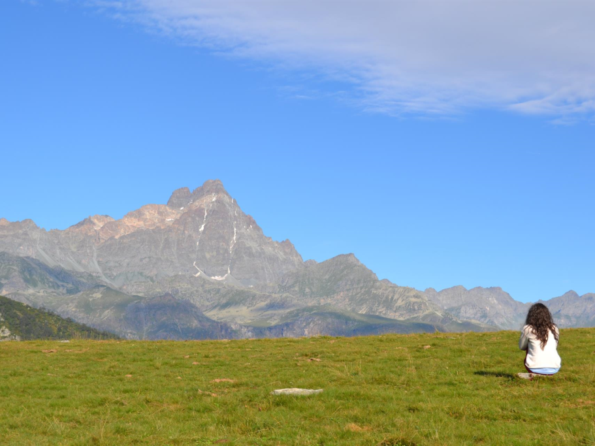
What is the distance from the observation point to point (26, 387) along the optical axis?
28.6 meters

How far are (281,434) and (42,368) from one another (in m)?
20.7

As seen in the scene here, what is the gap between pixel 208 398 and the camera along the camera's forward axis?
2411cm

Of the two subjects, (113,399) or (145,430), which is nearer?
(145,430)

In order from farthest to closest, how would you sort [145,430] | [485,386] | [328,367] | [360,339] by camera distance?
[360,339] > [328,367] > [485,386] > [145,430]

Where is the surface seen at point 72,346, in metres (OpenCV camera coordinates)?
(-16.05, 8.81, 43.63)

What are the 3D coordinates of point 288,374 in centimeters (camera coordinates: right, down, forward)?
(-44, 732, 2957)

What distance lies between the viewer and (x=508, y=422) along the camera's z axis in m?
18.9

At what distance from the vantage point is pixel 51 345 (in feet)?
148

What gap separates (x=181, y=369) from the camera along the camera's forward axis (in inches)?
1293

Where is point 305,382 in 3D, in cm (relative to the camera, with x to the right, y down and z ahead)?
(34, 702, 2698)

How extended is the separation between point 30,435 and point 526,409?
53.4 ft

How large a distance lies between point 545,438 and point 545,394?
242 inches

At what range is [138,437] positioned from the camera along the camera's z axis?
737 inches

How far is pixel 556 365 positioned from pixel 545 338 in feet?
4.17

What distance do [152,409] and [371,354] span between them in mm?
16069

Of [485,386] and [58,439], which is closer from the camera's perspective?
[58,439]

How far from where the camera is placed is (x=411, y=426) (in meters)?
18.3

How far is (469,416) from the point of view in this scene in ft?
65.6

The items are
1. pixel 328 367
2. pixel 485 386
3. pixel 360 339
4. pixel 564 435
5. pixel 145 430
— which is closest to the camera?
pixel 564 435

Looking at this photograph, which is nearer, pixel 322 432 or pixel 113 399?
pixel 322 432

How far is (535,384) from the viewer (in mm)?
24331

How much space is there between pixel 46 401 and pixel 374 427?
1422cm
